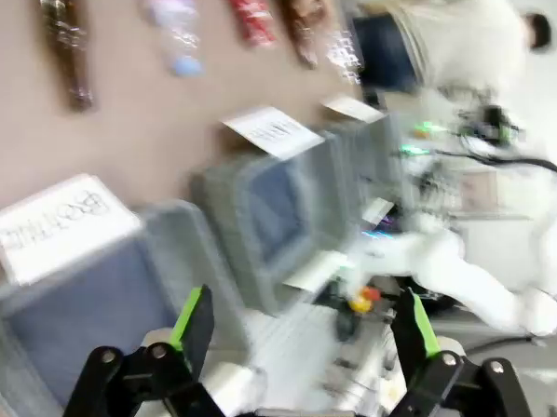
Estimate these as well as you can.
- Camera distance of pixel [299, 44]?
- 27.8 inches.
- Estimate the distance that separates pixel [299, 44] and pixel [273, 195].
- 14.8 inches.
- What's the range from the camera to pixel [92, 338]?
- 12.4 inches.
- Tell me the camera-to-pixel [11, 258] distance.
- 8.5 inches.
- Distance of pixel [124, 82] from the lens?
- 14.6 inches.
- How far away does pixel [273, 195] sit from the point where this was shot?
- 23.1 inches.
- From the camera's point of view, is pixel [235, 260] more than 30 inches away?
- No.
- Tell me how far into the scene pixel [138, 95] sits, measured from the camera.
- 15.3 inches.
